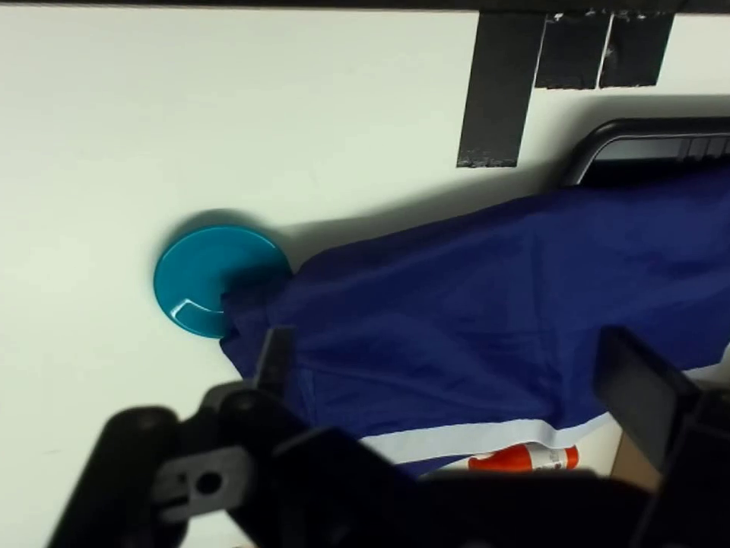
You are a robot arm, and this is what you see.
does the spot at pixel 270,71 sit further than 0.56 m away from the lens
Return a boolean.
False

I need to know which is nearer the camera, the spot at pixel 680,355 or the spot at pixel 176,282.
In the comparison between the spot at pixel 680,355 and the spot at pixel 176,282, the closer to the camera is the spot at pixel 176,282.

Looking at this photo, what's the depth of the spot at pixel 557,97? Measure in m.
Looking through the camera, the spot at pixel 557,97 is about 0.419 m away.

